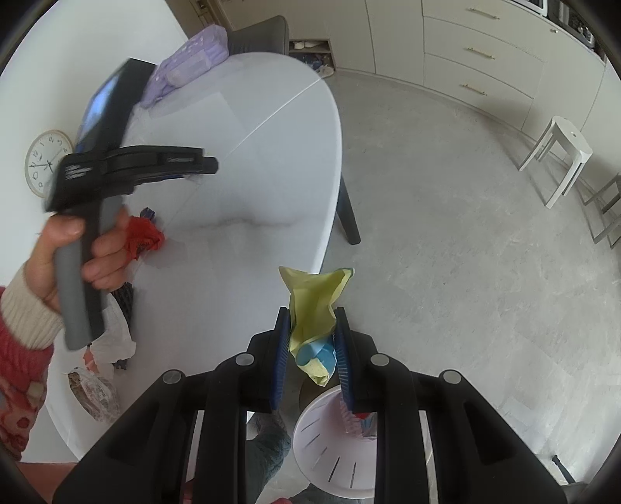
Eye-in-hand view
direct distance the white slotted bin located at (322, 438)–the surface at (465, 209):
107.3 centimetres.
red wad pixel:
(144, 237)
white plastic bag position in the image:
(117, 337)
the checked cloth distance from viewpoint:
Not in view.
